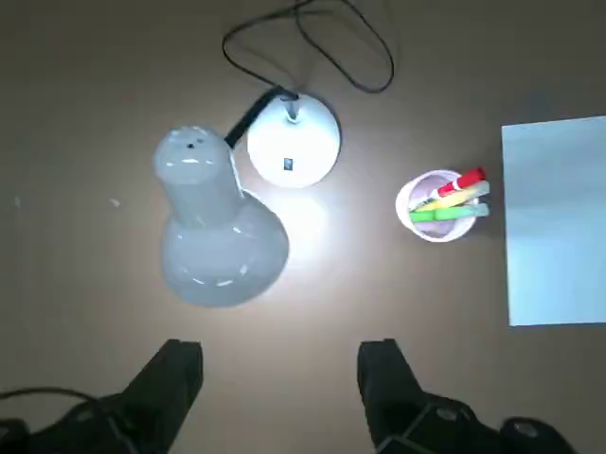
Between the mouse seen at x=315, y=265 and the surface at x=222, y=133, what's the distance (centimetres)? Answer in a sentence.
I'd need a view that shows the mouse, and this one doesn't.

Of the two, the surface at x=229, y=408 and the glowing lamp, which one is farther back? Answer in a sentence.
Of the two, the surface at x=229, y=408 and the glowing lamp, the farther is the surface at x=229, y=408.

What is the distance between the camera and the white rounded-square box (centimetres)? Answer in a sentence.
This image doesn't seem to have a white rounded-square box in it.

Do you have the pen cup in sight? (Y/N)
Y

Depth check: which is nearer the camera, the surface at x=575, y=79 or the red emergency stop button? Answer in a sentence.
No red emergency stop button in view, so I can't say.

